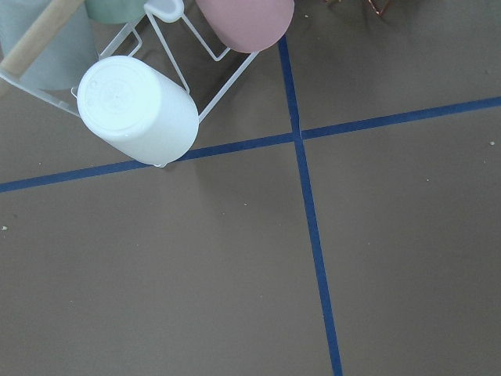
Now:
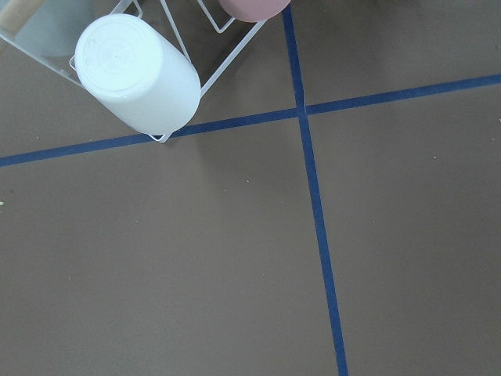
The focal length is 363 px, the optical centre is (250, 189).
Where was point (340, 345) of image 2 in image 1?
[338, 365]
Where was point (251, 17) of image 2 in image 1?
[246, 48]
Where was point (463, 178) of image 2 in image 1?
[456, 200]
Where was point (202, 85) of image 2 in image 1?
[200, 112]
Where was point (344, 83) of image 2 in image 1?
[338, 108]
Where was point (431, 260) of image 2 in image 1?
[427, 281]
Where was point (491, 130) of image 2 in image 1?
[482, 153]
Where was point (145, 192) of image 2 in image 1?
[145, 216]
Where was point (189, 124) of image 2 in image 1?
[188, 151]
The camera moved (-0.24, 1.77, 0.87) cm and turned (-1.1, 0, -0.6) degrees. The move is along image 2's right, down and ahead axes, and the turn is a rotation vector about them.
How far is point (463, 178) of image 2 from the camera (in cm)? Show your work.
In image 1: (456, 200)
Lens distortion: small
With the camera's turn undone = (456, 200) rotated by (1.1, 0, 0.6) degrees = (456, 195)
Disparity in y = 195 - 178 = 17 px
Pixels from centre = 195 - 189 = 6 px
Depth = (focal length * move down - pixels from centre * move ahead) / disparity = (363 * 1.77 - 6 * 0.87) / 17 = (642.51 - 5.22) / 17 = 637.29 / 17 = 37.5 cm
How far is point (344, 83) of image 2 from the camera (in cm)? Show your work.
In image 1: (338, 108)
Lens distortion: small
With the camera's turn undone = (338, 108) rotated by (1.1, 0, 0.6) degrees = (339, 102)
Disparity in y = 102 - 83 = 19 px
Pixels from centre = 102 - 189 = -87 px
Depth = (focal length * move down - pixels from centre * move ahead) / disparity = (363 * 1.77 - (-87) * 0.87) / 19 = (642.51 - (-75.69)) / 19 = 718.2 / 19 = 37.8 cm
